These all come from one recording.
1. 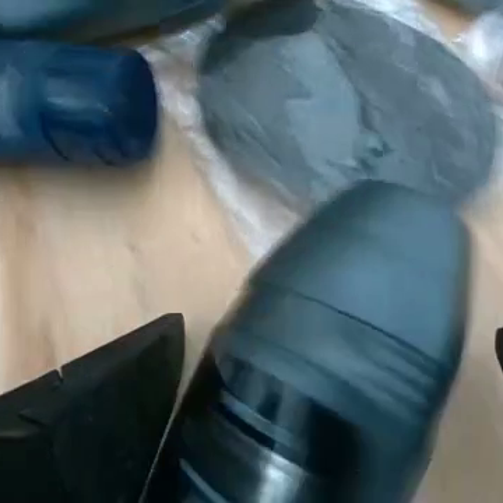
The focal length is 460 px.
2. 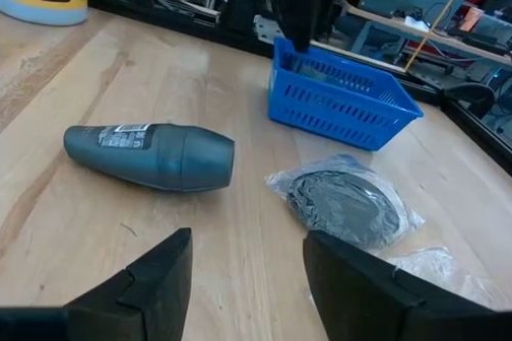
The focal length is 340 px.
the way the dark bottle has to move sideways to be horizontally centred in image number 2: right.
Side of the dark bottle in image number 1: right.
